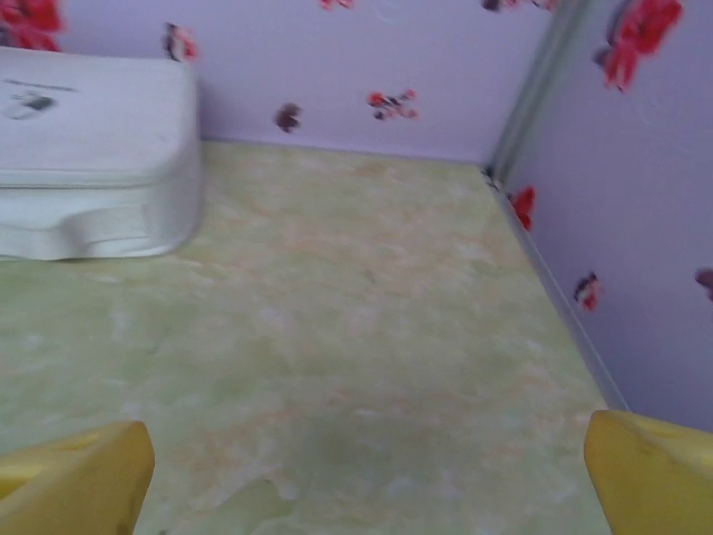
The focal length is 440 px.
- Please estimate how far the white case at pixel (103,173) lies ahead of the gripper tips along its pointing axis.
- 0.247 m
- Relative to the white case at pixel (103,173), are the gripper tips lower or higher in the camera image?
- lower
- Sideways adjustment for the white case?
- left: 0.190 m
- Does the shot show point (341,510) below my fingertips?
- yes
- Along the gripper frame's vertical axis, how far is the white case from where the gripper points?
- up: 0.003 m
